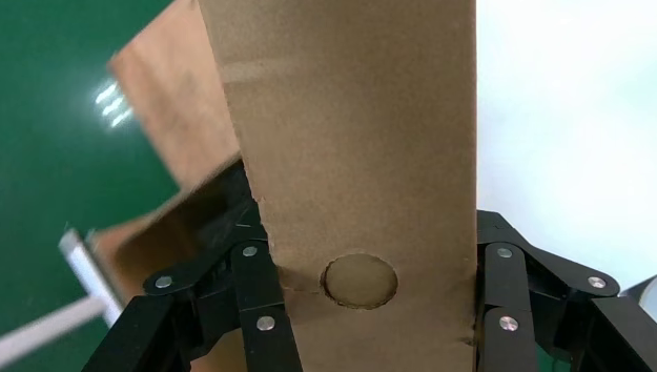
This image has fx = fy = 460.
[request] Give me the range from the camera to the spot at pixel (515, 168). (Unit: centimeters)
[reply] around 57.2 cm
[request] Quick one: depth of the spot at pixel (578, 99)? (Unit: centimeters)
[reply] around 53.9 cm
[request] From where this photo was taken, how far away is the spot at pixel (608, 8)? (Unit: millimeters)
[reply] around 508 mm
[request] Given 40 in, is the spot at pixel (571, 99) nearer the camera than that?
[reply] yes
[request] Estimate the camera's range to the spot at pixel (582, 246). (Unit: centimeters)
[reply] around 58.2 cm
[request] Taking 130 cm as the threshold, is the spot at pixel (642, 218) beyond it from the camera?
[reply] no
